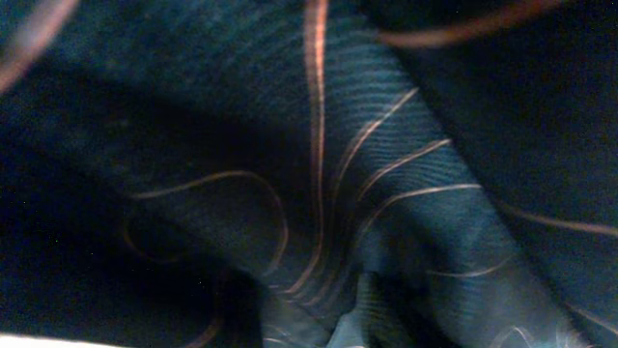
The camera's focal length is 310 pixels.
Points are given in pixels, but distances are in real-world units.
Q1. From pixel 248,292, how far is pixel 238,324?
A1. 1.0 cm.

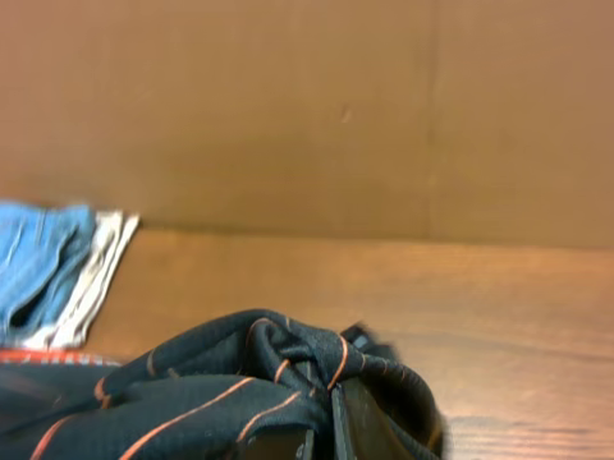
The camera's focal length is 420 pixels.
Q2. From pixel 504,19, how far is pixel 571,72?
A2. 8.9 cm.

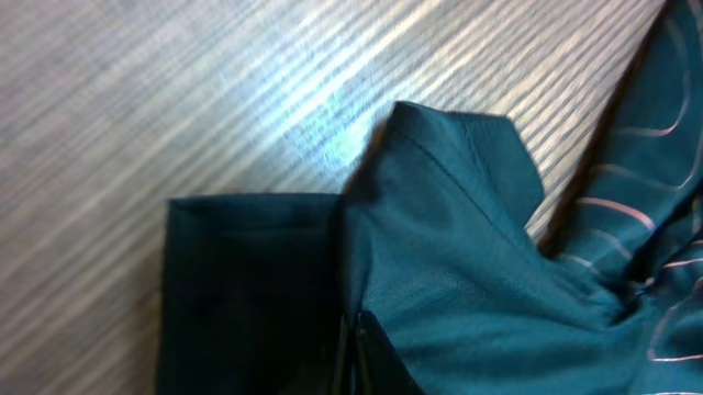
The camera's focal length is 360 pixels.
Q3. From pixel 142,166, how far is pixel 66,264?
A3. 3.4 cm.

